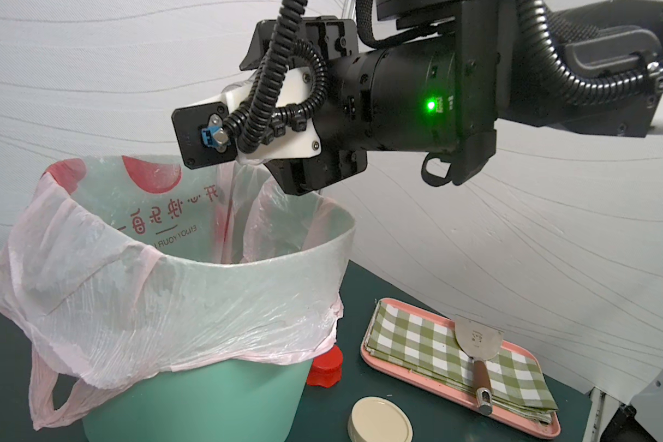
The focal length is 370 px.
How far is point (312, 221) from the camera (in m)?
0.373
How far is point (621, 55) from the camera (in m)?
0.165
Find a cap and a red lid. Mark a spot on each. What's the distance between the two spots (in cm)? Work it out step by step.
Cap: pixel (378, 423), depth ≈ 45.6 cm
Red lid: pixel (320, 375), depth ≈ 50.1 cm
Gap in the image plane ≈ 8.4 cm
Depth gap = 50.1 − 45.6 = 4.5 cm
Distance = √(gap in the image plane² + depth gap²) = √(8.4² + 4.5²) = 9.5 cm
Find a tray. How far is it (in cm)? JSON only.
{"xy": [534, 428], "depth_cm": 52.3}
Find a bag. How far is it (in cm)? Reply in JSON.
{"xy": [160, 266], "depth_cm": 20.2}
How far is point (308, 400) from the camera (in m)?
0.486
